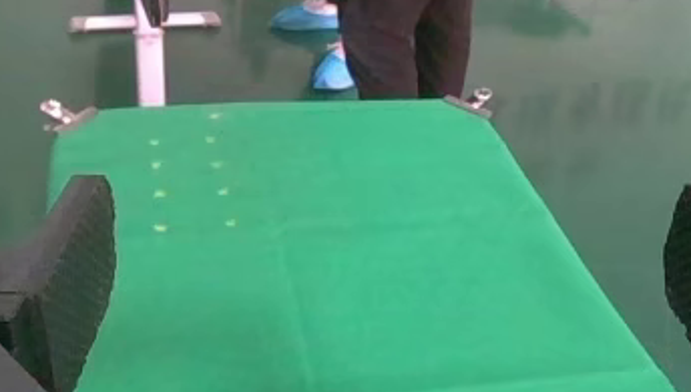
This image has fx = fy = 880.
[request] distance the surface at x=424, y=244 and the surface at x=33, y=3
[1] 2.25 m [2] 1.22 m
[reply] [1]
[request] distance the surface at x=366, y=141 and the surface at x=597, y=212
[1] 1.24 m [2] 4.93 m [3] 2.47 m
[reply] [1]
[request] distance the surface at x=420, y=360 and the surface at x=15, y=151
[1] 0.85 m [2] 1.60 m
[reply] [2]
